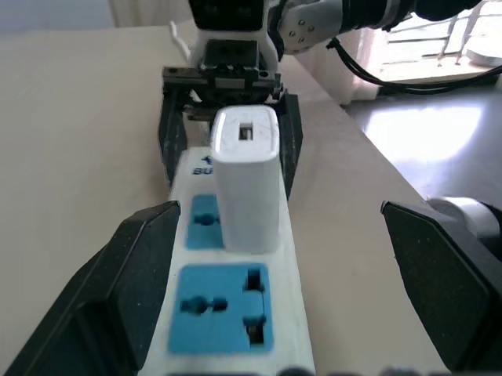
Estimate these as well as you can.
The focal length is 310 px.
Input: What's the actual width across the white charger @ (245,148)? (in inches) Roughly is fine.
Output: 1 in
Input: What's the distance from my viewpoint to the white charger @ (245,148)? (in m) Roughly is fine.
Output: 0.11 m
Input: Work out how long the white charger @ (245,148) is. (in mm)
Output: 62 mm
